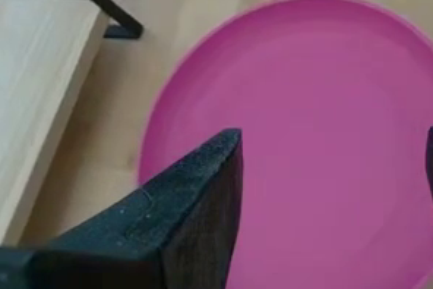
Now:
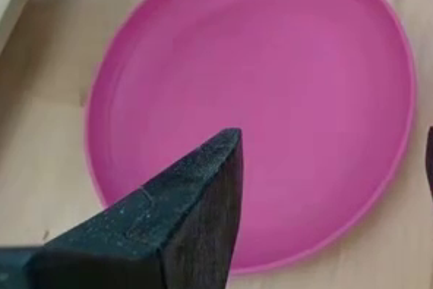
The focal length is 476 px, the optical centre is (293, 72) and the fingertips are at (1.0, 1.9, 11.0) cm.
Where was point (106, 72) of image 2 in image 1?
[153, 131]
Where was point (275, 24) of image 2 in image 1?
[316, 73]
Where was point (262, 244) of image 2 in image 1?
out of view
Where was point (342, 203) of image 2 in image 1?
[402, 264]
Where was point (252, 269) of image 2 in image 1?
out of view
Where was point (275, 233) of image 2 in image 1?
out of view
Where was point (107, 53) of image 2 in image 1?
[153, 113]
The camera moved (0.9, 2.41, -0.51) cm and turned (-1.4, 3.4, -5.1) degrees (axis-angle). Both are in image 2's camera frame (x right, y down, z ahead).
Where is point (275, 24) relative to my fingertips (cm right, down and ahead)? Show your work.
Same point in image 1: (316, 73)
Lens distortion: small
With the camera's turn undone = (316, 73) rotated by (1.4, -3.4, 5.1) degrees = (288, 62)
Parallax in y = 62 - 24 = 38 px
Pixels from centre = 62 - 72 = -10 px
Depth = (focal length * move down - pixels from centre * move ahead) / parallax = (476 * 2.41 - (-10) * (-0.51)) / 38 = (1147.16 - 5.1) / 38 = 1142.06 / 38 = 30.1 cm
Right of the camera = (x - centre x) * depth / focal length = (275 - 293) * 30.1 / 476 = -1.1 cm
Down from the camera = (y - centre y) * depth / focal length = (24 - 72) * 30.1 / 476 = -3.0 cm
Offset = (right, down, depth) - fingertips = (-1.1, -3.0, 30.1) - (1.0, 1.9, 11.0) = (-2.1, -4.9, 19.1) cm
Is that point where the fingertips would close? no
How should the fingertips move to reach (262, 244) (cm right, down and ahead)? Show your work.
Same point in image 1: out of view, so can't triangulate
Estimated depth ≈ 23.7 cm
Right of the camera = (x - centre x) * depth / focal length = (262 - 293) * 23.7 / 476 = -1.5 cm
Down from the camera = (y - centre y) * depth / focal length = (244 - 72) * 23.7 / 476 = 8.6 cm
Offset = (right, down, depth) - fingertips = (-1.5, 8.6, 23.7) - (1.0, 1.9, 11.0) = (-2.5, 6.7, 12.7) cm
Is that point where the fingertips would close? no
